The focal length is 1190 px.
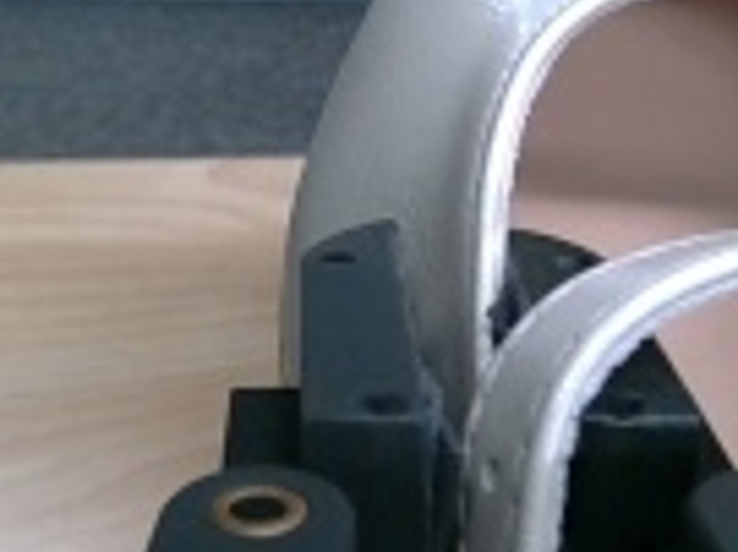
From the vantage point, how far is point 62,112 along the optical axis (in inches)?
47.27

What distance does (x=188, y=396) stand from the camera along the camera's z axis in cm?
39.9

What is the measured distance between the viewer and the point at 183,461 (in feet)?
1.27

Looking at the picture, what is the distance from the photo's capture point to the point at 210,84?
1.27 m

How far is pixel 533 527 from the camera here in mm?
81

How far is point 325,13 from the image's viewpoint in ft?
4.50

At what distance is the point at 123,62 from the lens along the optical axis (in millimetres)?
1251

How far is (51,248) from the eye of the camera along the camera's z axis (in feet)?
1.34
